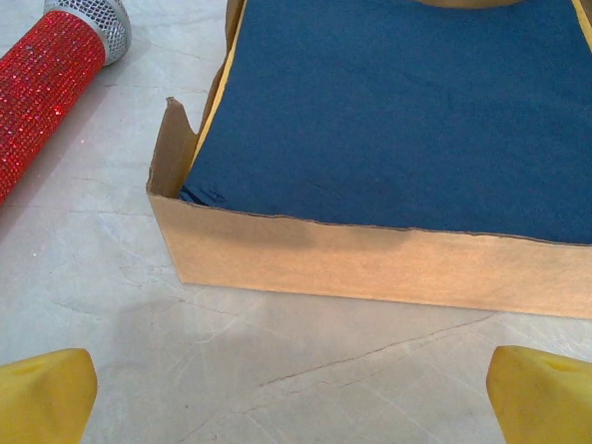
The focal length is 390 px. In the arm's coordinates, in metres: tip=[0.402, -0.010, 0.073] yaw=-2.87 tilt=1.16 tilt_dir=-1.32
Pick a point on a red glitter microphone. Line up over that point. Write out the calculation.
Red glitter microphone: pixel (33, 111)
Going straight down, the gripper lands at: (282, 427)
Error right in the image ≈ -0.124 m
Error up in the image ≈ 0.132 m
Image right, in the arm's axes = (cos(yaw), sin(yaw)) = (cos(-2.87), sin(-2.87)) = (-0.963, -0.268)
Image up, in the arm's axes = (-sin(yaw), cos(yaw)) = (0.268, -0.963)
Move = error right × image right + error up × image up = -0.124 × (-0.963, -0.268) + 0.132 × (0.268, -0.963) = (0.155, -0.094) m
Target = tip + move = (0.402, -0.010) + (0.155, -0.094) = (0.557, -0.104) m
Distance to move = √(0.155² + (-0.094)²) = 0.181 m
Lined up already (within 0.02 m)? 0.181 ≥ 0.02, so no
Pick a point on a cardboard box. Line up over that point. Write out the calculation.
Cardboard box: pixel (372, 265)
Going straight down, the gripper lands at: (282, 427)
Error right in the image ≈ 0.031 m
Error up in the image ≈ 0.044 m
Image right, in the arm's axes = (cos(yaw), sin(yaw)) = (cos(-2.87), sin(-2.87)) = (-0.963, -0.268)
Image up, in the arm's axes = (-sin(yaw), cos(yaw)) = (0.268, -0.963)
Move = error right × image right + error up × image up = 0.031 × (-0.963, -0.268) + 0.044 × (0.268, -0.963) = (-0.018, -0.051) m
Target = tip + move = (0.402, -0.010) + (-0.018, -0.051) = (0.384, -0.061) m
Distance to move = √((-0.018)² + (-0.051)²) = 0.054 m
Lined up already (within 0.02 m)? 0.054 ≥ 0.02, so no
